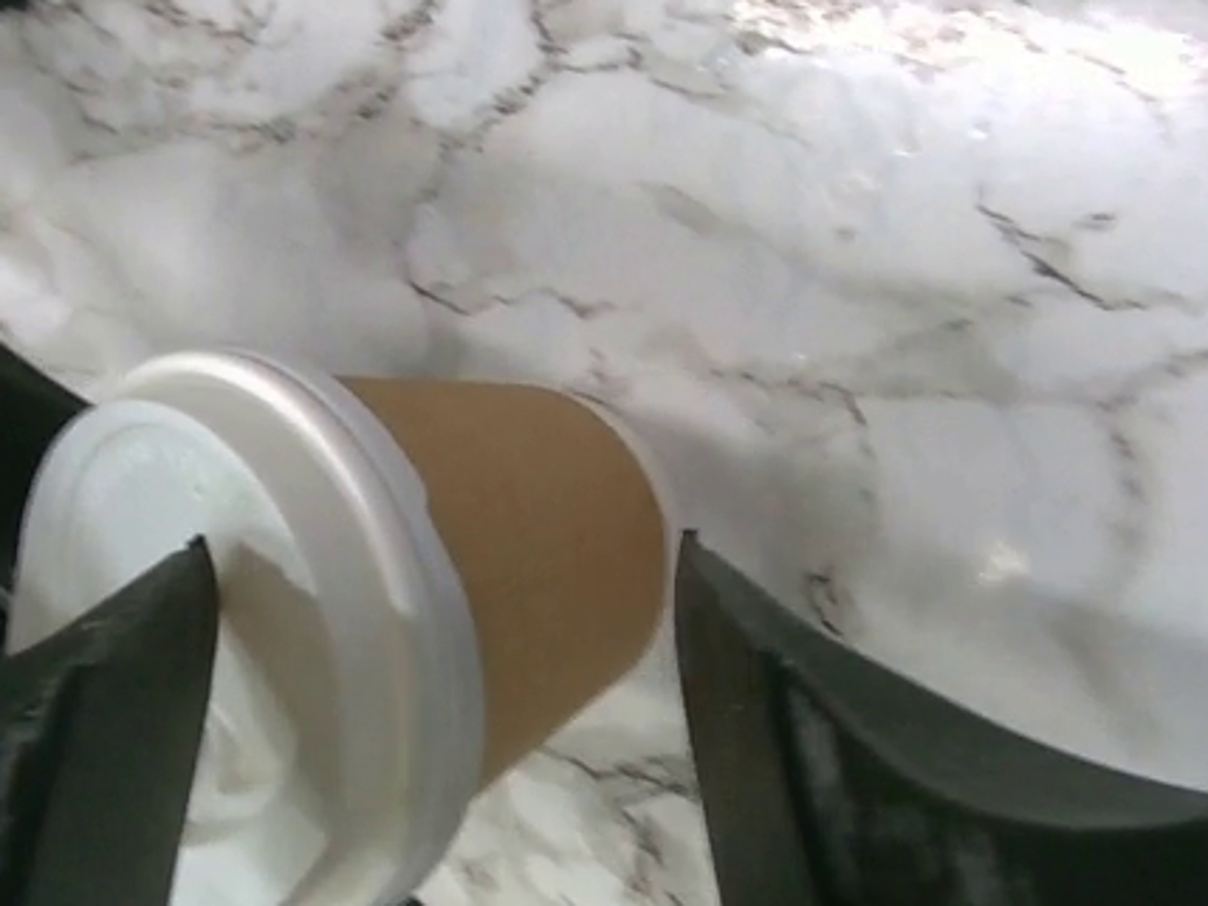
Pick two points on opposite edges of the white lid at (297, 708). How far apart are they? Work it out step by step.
Real size ≈ 7.8 cm
Edge pixels: (118, 397), (406, 896)
Apparent size = √((406 − 118)² + (896 − 397)²) = 576 px
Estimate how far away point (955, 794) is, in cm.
6.9
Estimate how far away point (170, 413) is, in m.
0.151
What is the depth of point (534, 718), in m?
0.163
